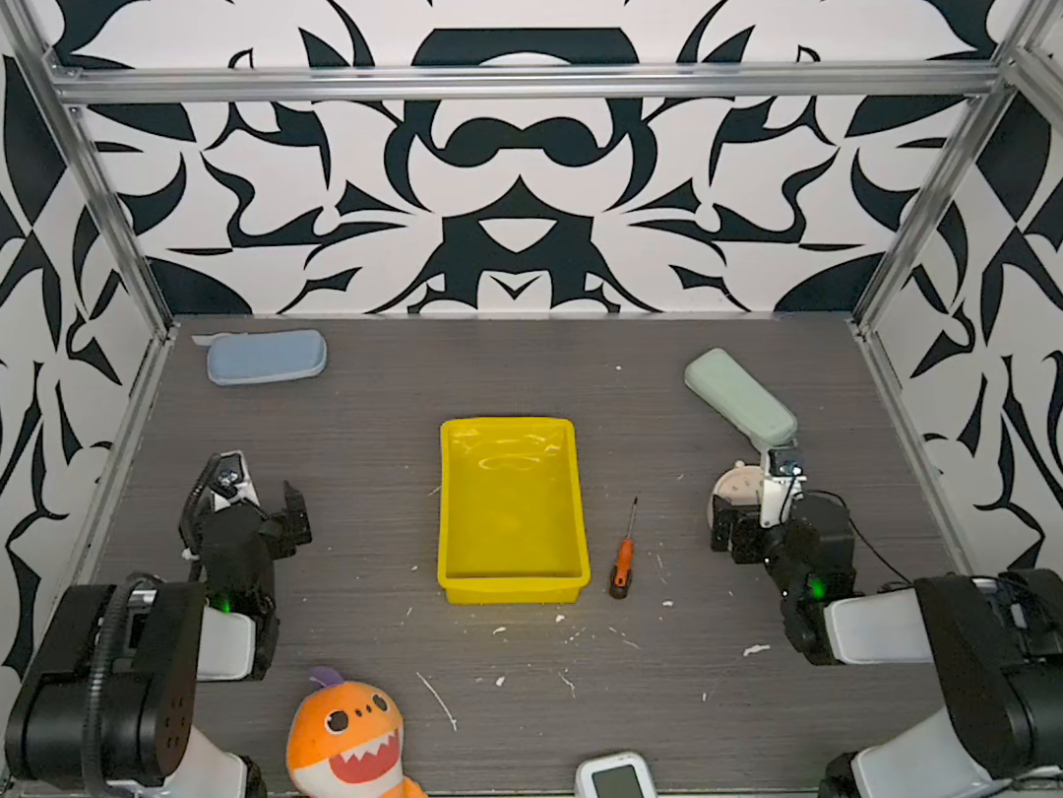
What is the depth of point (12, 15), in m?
0.869
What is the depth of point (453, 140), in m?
1.041
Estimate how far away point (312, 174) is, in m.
1.080
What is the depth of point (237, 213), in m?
1.131
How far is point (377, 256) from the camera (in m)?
1.192
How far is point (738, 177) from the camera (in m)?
1.088
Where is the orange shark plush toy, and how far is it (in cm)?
(344, 740), 74.2 cm
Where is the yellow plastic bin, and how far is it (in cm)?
(512, 529), 99.2 cm
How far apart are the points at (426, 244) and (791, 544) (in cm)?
69.1
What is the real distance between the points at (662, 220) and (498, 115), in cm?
30.8
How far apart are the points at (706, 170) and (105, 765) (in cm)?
100.2
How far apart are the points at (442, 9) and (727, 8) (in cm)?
34.3
